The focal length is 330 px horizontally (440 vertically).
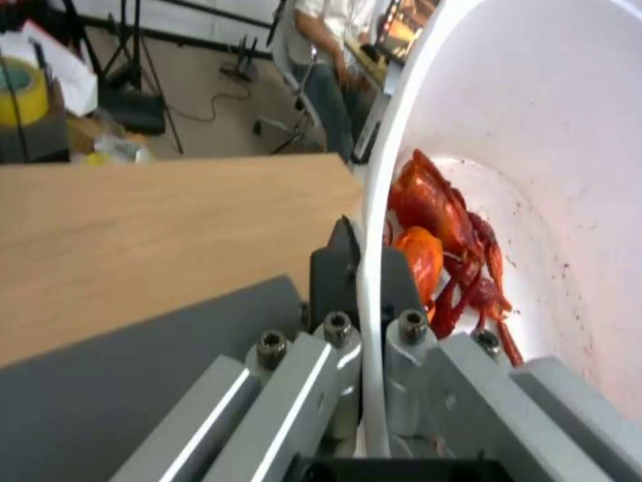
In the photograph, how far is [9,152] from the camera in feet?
2.090

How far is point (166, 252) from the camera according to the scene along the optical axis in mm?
508

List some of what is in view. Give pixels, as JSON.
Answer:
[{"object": "shells", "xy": [445, 229]}]

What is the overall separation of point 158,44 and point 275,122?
39.26 inches

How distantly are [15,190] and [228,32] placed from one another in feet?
8.676

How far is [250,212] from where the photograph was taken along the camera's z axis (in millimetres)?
636

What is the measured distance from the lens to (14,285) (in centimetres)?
39.0

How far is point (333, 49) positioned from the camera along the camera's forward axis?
1753mm

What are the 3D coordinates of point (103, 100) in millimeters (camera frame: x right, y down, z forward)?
(-1107, -536, 1656)

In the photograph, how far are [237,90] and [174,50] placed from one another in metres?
0.520

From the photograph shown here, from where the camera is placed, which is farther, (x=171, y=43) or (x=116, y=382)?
(x=171, y=43)

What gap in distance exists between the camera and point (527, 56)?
186 millimetres

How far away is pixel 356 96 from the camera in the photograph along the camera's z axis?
68.33 inches

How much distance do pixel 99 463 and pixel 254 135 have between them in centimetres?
218.9

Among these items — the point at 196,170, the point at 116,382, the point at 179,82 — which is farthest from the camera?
the point at 179,82

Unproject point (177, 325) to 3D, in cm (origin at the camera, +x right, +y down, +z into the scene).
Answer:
(-19.4, 8.6, 44.6)

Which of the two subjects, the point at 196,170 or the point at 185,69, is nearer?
the point at 196,170

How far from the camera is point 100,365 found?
14.95 inches
